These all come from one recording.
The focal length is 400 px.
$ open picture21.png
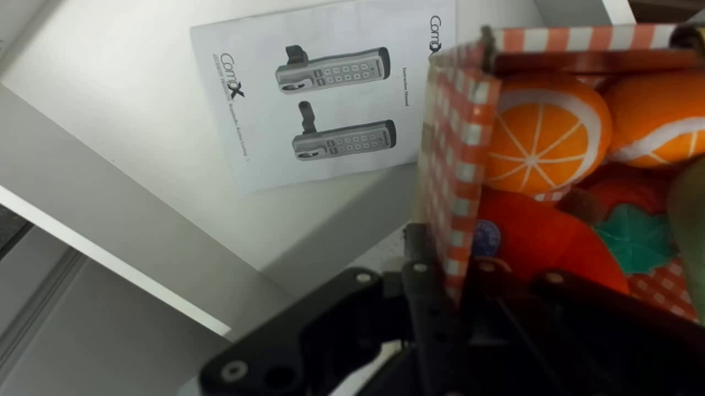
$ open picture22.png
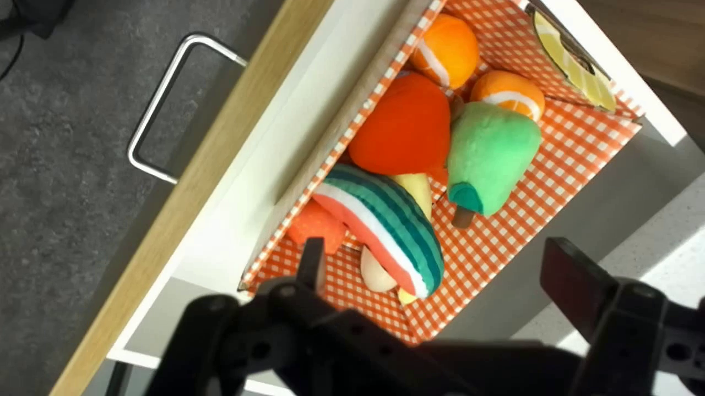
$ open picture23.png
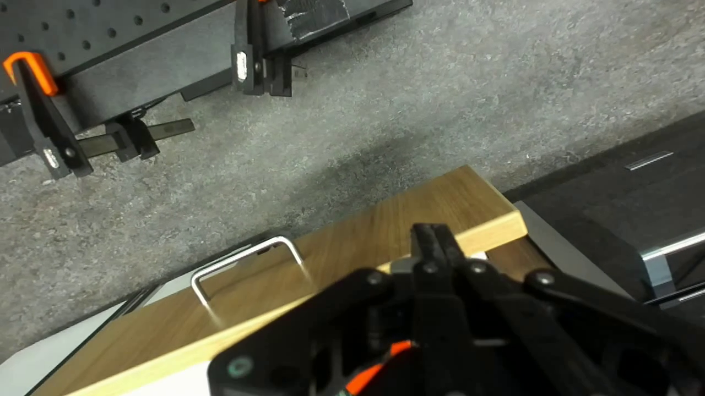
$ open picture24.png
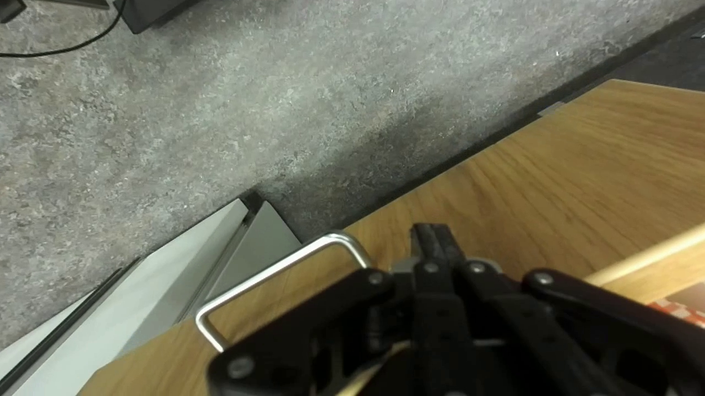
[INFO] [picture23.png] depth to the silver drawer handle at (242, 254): 356 mm
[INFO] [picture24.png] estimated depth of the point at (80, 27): 879 mm
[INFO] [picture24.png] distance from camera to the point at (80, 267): 1115 mm
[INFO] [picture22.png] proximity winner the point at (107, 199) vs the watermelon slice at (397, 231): the watermelon slice at (397, 231)
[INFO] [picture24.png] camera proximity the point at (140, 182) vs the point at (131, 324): the point at (131, 324)
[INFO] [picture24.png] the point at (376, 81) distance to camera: 913 mm
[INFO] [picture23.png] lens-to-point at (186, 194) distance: 1165 mm
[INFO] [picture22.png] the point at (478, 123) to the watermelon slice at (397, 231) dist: 91 mm
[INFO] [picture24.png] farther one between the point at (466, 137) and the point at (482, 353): the point at (466, 137)
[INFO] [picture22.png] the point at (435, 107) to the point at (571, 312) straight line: 171 mm
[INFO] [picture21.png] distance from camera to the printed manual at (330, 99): 348 mm
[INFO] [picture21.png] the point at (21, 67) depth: 312 mm
